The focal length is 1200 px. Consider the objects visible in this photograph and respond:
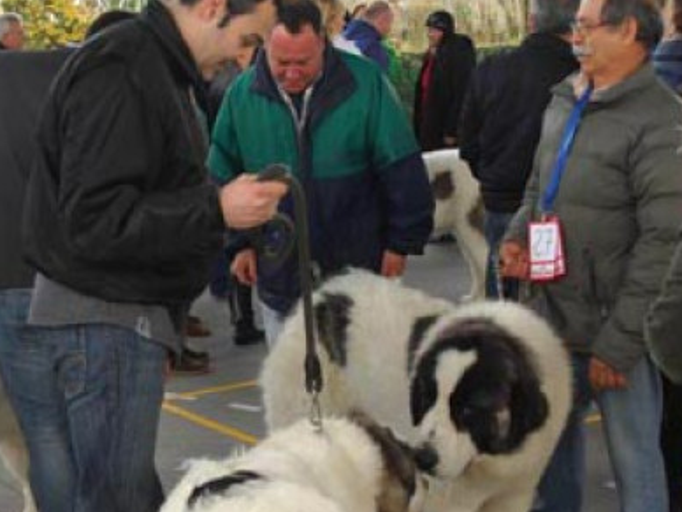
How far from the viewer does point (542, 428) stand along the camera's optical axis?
3.70m

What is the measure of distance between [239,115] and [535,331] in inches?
57.8

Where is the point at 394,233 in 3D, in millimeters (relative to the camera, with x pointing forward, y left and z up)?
(4642, -206, 88)

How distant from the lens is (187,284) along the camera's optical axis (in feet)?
9.48

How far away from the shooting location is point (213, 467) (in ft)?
9.50

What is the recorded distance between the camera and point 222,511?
8.49ft

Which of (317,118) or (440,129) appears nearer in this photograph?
(317,118)

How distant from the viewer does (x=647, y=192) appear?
3555 millimetres

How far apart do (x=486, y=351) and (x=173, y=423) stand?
115 inches

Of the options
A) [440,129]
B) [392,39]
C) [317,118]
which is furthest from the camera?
[392,39]

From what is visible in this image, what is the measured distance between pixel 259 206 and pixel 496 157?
3.64m

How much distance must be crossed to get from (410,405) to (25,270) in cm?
130

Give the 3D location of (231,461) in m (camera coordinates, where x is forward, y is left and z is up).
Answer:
(2.93, 0.27, -0.51)

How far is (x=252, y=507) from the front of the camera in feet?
8.38

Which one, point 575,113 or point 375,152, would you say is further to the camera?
point 375,152

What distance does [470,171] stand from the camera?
860 cm

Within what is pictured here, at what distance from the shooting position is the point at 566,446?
4101 millimetres

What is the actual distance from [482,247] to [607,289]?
5.05 meters

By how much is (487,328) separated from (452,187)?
5.07 m

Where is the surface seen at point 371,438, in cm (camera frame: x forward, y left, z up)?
(323, -8, -49)

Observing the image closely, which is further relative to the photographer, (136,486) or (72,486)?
(72,486)

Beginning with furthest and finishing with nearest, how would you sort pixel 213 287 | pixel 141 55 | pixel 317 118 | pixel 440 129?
pixel 440 129
pixel 213 287
pixel 317 118
pixel 141 55

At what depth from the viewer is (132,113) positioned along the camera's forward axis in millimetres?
2620
